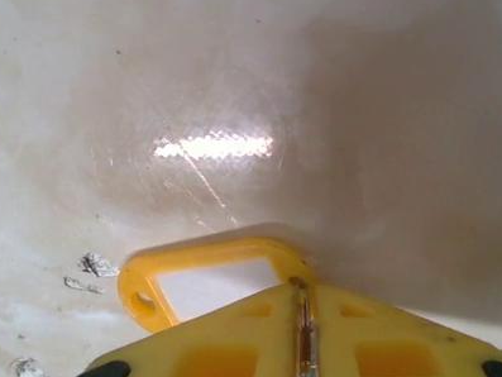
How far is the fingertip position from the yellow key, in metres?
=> 0.024
